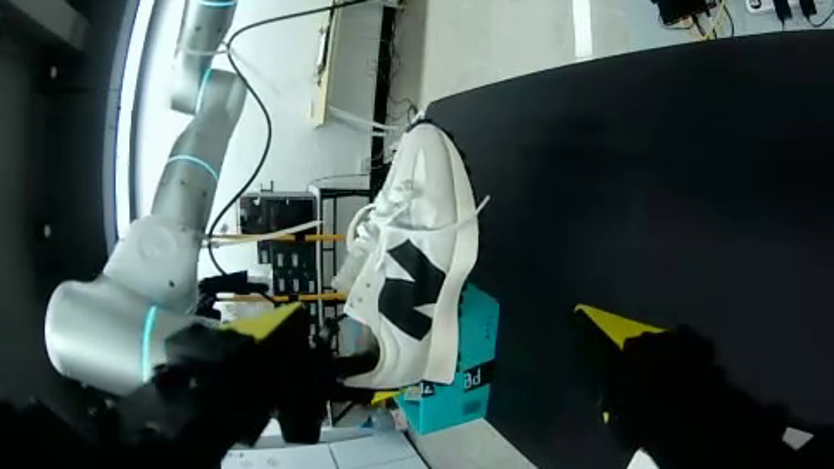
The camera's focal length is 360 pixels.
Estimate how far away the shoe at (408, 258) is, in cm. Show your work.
Physical span ≈ 12.1 cm
Endpoints: (350, 247), (471, 270)
Span in the image = √((471 − 350)² + (270 − 247)²) = 123 px
Distance from the camera = focal length × physical span ÷ span in the image = 360 × 12.1 ÷ 123 = 35.4 cm
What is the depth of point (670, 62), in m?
0.351
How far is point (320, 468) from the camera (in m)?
2.333
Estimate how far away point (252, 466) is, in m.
2.127
